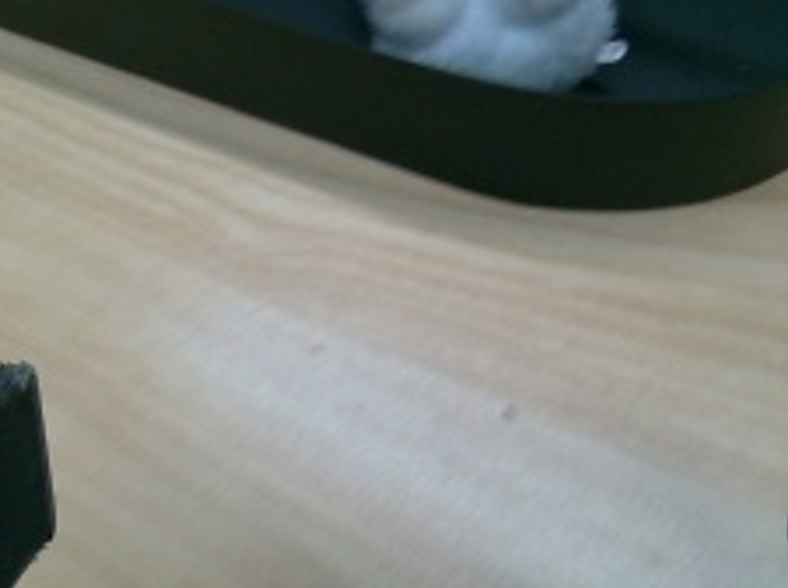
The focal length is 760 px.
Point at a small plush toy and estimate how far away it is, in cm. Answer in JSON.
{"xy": [495, 12], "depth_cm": 16.6}
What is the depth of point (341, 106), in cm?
17.3
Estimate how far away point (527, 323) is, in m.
0.153
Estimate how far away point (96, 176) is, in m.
0.182
